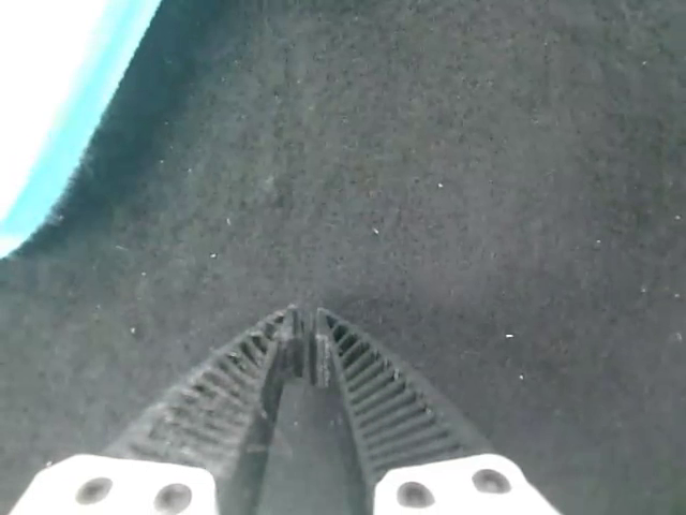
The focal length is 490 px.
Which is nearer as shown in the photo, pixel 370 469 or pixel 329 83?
pixel 370 469

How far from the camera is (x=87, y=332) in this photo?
0.136 metres

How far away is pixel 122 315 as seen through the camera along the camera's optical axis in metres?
0.137

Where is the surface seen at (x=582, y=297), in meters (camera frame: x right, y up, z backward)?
(0.073, -0.014, -0.145)

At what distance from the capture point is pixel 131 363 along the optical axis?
0.135m

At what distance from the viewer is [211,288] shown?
5.49 inches

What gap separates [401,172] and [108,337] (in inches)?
3.83

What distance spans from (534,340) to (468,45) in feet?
0.301

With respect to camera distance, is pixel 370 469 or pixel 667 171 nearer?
pixel 370 469

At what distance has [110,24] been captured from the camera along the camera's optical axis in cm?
14.2

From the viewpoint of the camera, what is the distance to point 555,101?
0.493 ft

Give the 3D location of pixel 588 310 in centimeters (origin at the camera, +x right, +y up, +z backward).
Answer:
(7.4, -1.8, -14.4)

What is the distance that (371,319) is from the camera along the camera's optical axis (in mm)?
136

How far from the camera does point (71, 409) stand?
0.438ft

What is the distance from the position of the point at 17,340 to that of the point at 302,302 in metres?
0.084

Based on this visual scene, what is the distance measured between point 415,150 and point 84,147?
9.8cm

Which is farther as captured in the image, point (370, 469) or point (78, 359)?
point (78, 359)

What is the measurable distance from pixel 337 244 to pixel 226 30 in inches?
2.99

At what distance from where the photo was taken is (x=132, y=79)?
15.0 centimetres

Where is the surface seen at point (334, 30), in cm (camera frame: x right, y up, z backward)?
(-0.1, 6.9, -15.2)

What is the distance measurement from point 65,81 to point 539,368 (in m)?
0.159
